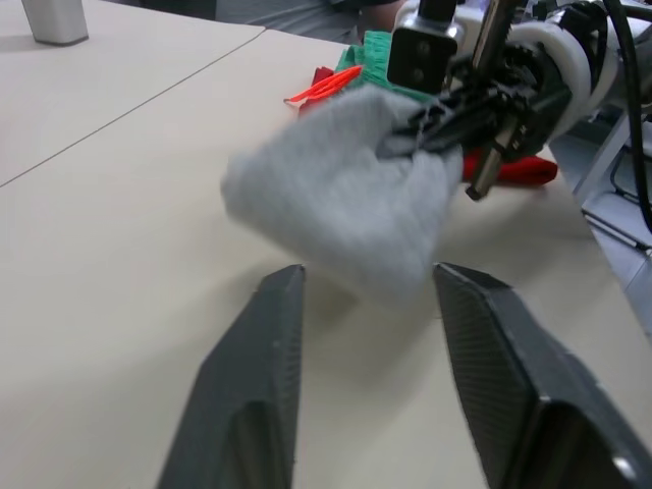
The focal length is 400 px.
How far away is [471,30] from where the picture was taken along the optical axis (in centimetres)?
24.2

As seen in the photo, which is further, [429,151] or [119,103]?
[119,103]

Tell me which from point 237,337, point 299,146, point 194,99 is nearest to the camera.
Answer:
point 237,337

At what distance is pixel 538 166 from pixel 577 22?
12.7cm

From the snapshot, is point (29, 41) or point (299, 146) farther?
point (29, 41)

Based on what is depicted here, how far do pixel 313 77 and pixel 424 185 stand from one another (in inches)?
14.71

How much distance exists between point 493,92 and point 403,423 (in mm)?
165

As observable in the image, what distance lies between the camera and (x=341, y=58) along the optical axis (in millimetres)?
413

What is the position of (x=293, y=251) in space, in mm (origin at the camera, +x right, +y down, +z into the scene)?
(-12, 3, 154)

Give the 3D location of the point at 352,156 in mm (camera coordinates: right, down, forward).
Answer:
(12, -37, 171)

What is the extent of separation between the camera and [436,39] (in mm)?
241

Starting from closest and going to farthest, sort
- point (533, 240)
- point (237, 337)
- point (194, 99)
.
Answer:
point (237, 337), point (533, 240), point (194, 99)

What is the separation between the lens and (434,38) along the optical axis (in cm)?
24.1

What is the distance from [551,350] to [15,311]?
0.204 meters

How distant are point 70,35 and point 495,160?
1.704 feet

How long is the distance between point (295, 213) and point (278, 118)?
256mm

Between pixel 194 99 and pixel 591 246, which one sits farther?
pixel 194 99

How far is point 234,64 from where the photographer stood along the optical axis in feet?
1.627

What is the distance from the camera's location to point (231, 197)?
15.3 centimetres

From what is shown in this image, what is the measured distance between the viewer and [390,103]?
0.623 ft

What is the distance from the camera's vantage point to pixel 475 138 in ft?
0.653

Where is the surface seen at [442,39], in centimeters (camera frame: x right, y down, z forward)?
(7.1, -12.2, 24.0)

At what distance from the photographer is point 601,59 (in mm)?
225
